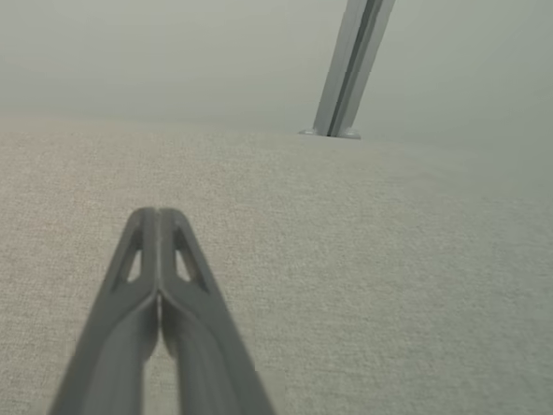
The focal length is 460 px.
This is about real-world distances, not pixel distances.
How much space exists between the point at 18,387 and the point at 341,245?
0.21 m

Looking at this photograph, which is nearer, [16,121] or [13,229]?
[13,229]

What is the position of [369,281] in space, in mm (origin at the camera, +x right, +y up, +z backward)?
(53, -44, -293)

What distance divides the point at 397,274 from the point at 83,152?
0.836ft

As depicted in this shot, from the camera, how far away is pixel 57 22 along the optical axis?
62.0cm

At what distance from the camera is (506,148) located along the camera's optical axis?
92.3cm

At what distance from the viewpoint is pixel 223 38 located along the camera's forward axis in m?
0.69

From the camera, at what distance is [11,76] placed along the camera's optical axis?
2.104 ft

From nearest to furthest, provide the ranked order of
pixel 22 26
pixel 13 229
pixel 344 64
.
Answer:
pixel 13 229, pixel 22 26, pixel 344 64

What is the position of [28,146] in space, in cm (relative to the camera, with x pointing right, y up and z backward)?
(-21.0, 5.2, -35.3)

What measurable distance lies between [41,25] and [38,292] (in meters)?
0.55

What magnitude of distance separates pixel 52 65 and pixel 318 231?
547mm

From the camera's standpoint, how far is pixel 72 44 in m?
0.64

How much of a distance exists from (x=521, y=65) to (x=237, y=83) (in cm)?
47.2

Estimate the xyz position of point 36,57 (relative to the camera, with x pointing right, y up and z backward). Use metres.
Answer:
(-0.366, 0.234, -0.638)

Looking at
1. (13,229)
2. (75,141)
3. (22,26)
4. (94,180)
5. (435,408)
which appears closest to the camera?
(435,408)

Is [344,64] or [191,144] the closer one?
[191,144]

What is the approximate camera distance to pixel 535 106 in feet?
2.93

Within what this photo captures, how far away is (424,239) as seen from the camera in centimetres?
34.4

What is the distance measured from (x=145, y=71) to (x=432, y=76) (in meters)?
0.47

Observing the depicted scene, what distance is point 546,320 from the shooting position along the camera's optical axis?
0.30 meters

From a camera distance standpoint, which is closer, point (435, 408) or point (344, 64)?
point (435, 408)

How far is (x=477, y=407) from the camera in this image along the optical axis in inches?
9.45
